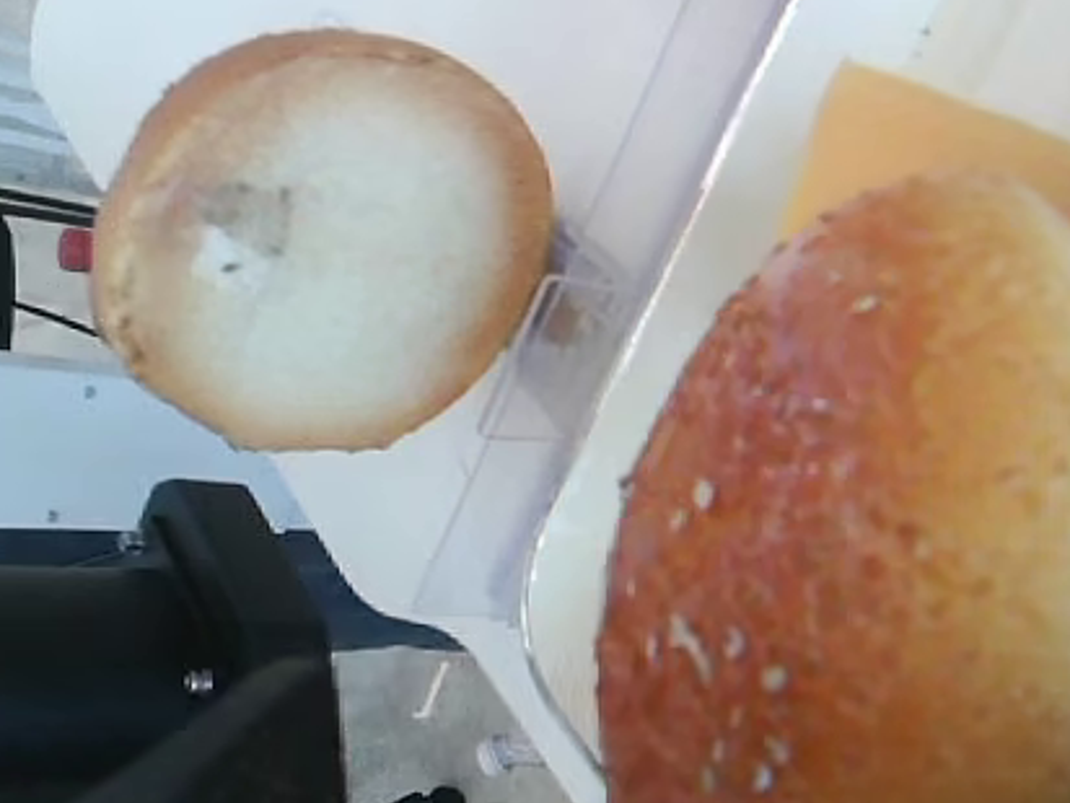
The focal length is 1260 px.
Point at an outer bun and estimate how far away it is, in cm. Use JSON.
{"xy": [325, 226], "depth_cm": 26.0}
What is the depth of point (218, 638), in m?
0.40
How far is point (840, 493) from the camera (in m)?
0.10
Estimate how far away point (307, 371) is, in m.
0.28
